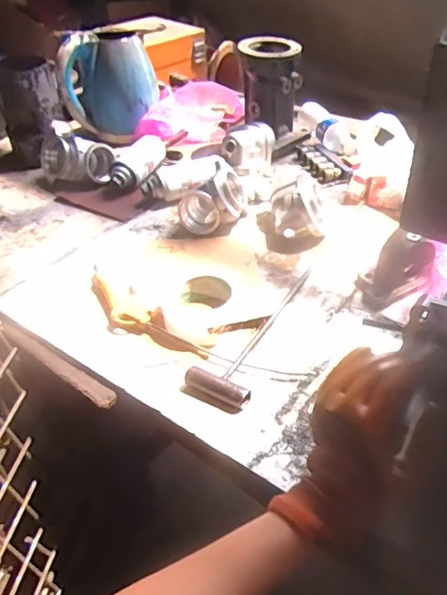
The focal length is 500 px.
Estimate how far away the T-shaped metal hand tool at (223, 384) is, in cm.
71.2
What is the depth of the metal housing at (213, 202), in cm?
89.0
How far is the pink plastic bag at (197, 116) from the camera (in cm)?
117.0
